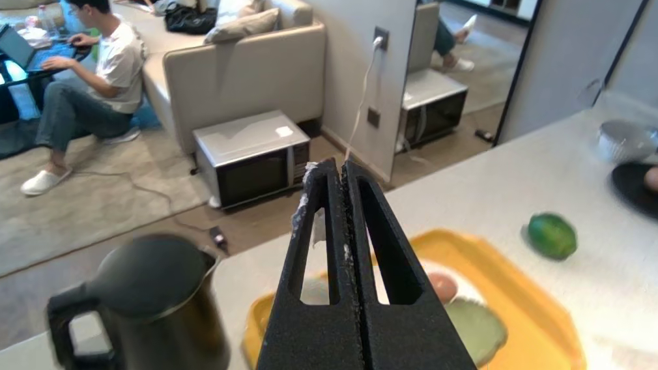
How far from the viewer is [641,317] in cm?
66.8

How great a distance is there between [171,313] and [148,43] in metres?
2.582

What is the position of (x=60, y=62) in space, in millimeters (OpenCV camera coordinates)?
(-1464, -672, 2200)

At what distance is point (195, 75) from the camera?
2008 millimetres

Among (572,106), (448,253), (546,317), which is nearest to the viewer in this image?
(546,317)

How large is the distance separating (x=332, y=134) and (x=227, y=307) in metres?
2.024

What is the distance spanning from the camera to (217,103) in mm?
2163

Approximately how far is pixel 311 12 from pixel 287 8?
0.422 feet

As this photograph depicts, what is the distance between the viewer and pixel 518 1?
159.32 inches

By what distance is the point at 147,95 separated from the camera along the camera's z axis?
2.704 meters

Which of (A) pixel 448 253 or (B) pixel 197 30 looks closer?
(A) pixel 448 253

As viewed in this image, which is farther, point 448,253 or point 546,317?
point 448,253

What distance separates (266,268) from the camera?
0.701 meters

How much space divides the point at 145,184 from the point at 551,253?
2066mm

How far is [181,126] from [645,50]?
1845 mm

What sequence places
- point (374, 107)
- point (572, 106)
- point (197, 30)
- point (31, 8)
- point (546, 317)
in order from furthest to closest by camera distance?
point (31, 8), point (197, 30), point (374, 107), point (572, 106), point (546, 317)

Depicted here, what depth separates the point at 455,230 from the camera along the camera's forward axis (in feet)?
2.501

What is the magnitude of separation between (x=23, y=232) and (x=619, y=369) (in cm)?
227.4

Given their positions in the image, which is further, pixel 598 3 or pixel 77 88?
pixel 77 88

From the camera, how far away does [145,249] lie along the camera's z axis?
0.463 m

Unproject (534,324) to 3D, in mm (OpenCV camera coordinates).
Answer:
(304, 208, 641)

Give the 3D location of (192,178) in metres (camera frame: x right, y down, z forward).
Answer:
(-0.771, -0.040, 2.326)

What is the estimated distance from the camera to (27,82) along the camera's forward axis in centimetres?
227.8
